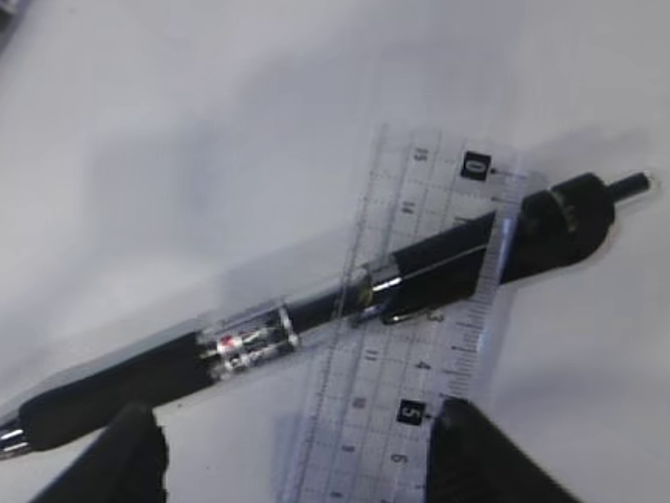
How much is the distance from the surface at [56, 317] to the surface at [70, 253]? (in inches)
0.5 inches
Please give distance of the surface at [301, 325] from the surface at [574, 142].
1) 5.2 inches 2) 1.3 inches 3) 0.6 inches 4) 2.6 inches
4) 2.6 inches
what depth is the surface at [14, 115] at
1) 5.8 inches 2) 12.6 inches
1) 5.8 inches
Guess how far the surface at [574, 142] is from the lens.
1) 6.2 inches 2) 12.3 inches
1) 6.2 inches
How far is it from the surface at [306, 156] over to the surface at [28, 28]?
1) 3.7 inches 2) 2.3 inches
2) 2.3 inches
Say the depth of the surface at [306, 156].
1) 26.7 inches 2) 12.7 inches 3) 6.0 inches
3) 6.0 inches
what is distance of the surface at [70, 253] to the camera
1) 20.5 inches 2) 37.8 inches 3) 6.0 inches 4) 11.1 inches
3) 6.0 inches
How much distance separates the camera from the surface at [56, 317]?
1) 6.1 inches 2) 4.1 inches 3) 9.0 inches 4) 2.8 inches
1) 6.1 inches
